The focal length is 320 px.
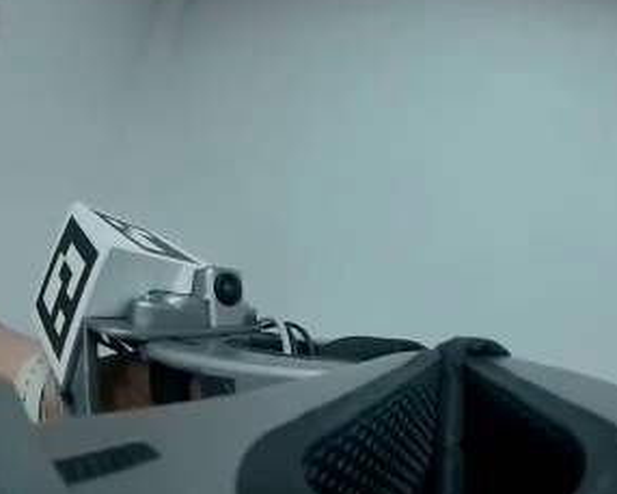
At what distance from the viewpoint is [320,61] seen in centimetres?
119.9

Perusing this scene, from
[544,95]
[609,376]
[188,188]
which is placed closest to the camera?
[609,376]

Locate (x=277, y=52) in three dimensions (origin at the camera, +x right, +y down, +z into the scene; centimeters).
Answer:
(-18.1, -77.6, 127.0)

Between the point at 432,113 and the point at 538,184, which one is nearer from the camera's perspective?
the point at 538,184

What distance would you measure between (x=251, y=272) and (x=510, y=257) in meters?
0.86

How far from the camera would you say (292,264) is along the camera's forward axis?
1145mm

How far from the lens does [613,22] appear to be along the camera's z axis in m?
0.77

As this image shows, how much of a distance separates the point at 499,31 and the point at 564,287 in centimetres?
105.2

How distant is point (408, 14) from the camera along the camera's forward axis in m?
1.10

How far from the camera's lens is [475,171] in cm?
95.8

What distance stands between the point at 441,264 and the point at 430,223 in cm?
13.8

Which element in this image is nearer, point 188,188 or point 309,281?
point 309,281

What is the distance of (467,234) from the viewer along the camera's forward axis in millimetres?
954

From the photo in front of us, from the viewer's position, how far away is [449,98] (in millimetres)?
1009

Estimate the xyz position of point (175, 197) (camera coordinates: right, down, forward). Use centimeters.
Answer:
(-51.8, -17.5, 133.9)

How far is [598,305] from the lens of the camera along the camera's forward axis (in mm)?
780

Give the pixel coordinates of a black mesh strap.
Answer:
(406, 488)

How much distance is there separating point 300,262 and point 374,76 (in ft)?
2.37
